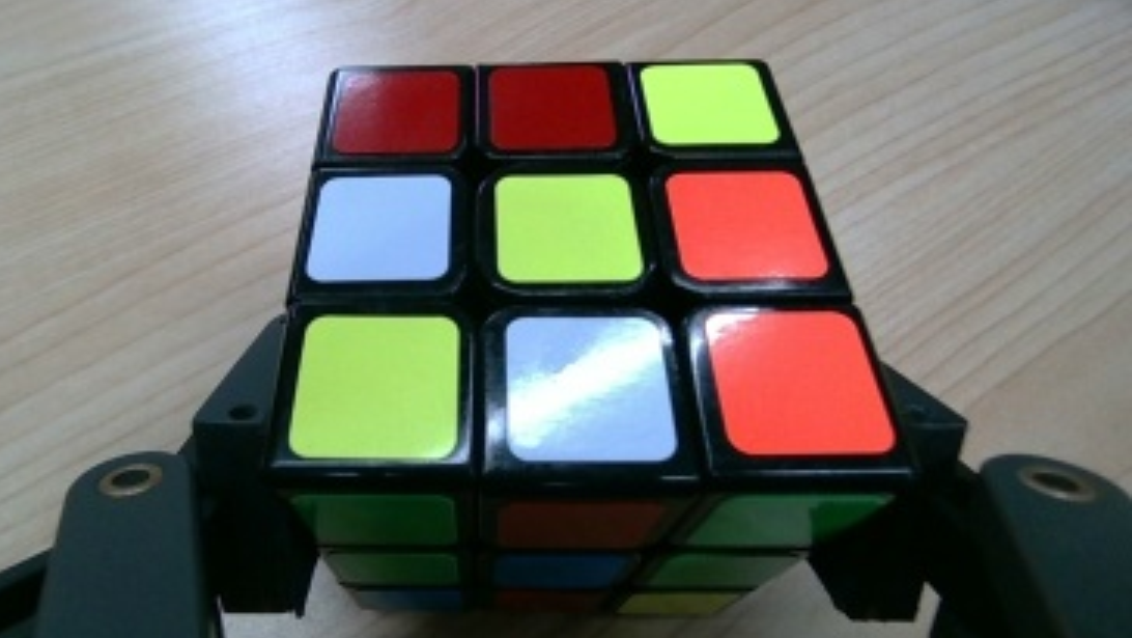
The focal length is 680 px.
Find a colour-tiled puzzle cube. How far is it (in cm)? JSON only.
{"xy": [586, 431], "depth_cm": 5.9}
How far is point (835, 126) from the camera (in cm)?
16.1
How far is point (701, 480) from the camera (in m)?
0.056
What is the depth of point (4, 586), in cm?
6.2
